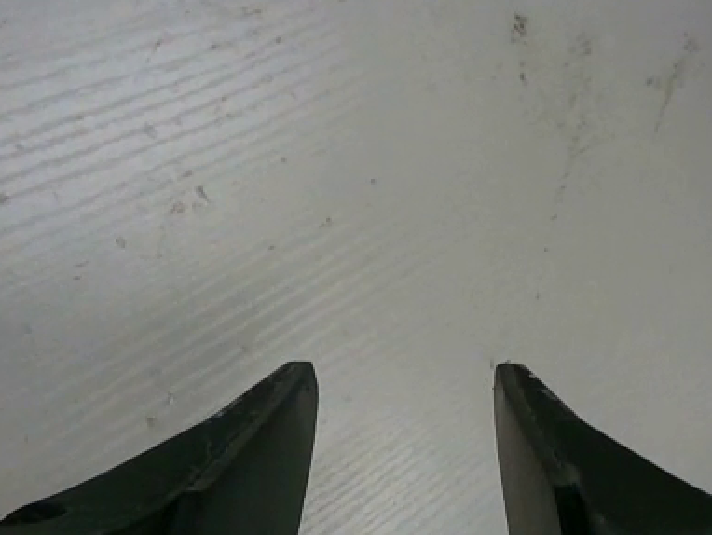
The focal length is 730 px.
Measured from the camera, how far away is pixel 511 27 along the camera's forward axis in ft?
0.817

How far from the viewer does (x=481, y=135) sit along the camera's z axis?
0.237 m

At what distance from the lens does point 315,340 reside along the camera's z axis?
19.9 cm

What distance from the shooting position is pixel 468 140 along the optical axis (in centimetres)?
23.4

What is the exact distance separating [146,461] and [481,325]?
149mm

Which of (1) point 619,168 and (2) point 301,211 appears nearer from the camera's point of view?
(2) point 301,211

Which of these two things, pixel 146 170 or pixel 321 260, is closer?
pixel 146 170

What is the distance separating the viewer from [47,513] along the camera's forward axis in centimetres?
7.6

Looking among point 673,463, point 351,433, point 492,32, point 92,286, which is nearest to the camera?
point 92,286

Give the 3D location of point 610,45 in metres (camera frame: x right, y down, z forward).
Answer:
(0.098, -0.085, 0.274)

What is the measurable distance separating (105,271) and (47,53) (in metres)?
0.052

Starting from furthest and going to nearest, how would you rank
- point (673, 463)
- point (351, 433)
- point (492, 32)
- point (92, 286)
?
1. point (673, 463)
2. point (492, 32)
3. point (351, 433)
4. point (92, 286)

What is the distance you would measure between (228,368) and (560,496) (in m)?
0.121

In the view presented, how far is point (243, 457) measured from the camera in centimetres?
10.0

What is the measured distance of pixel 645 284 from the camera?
0.269m

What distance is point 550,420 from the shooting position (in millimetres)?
104

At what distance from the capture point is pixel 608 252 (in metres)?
0.261

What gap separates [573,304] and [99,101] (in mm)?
162

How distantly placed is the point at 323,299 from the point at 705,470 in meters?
0.180

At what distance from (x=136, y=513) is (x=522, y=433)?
0.188 ft

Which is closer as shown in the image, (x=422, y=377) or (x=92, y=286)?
(x=92, y=286)

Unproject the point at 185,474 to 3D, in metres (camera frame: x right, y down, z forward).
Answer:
(-0.021, 0.025, 0.089)

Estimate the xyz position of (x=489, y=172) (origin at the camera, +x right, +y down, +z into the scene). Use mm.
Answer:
(44, -31, 237)
